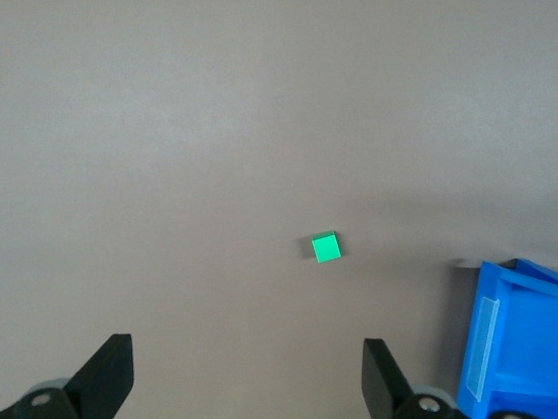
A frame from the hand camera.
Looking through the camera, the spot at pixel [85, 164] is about 60 cm away.
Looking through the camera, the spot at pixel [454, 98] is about 56 cm away.
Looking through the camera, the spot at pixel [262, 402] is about 64 cm away.
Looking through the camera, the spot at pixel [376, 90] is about 57 cm away.
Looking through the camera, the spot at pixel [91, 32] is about 57 cm away.
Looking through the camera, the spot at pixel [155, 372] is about 65 cm away.
